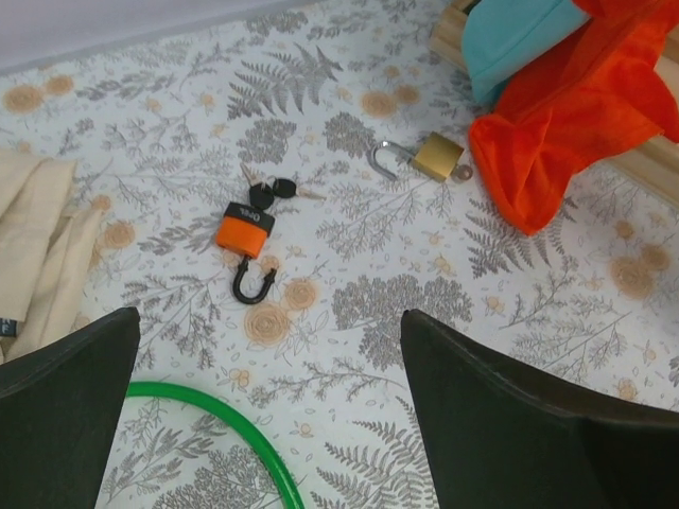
Q: Is the black-headed key @ (260, 191) left or right of the robot hand?
A: left
Q: Is the padlock @ (247, 225) left or right of the robot hand?
A: left
Q: From where this photo was taken, how far away is the black-headed key @ (260, 191)? Measure in cm. Roughly is fine.
A: 44 cm
